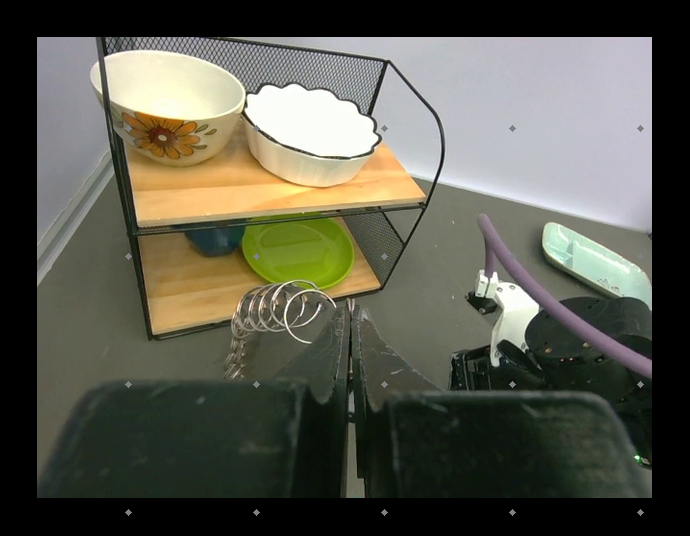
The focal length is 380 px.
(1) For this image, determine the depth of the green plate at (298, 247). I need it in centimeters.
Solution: 50.7 cm.
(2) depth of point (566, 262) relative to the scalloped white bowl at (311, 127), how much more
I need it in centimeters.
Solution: 32.4 cm.
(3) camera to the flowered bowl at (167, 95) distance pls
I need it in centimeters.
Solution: 34.2 cm.
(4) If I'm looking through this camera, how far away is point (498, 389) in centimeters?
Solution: 30.1 cm.
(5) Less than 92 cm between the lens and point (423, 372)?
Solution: Yes.
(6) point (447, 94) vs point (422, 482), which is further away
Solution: Point (447, 94).
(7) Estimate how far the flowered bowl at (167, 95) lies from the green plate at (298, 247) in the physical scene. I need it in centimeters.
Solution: 23.3 cm.
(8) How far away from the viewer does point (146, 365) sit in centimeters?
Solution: 37.9 cm.
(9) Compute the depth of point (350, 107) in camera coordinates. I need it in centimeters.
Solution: 41.4 cm.
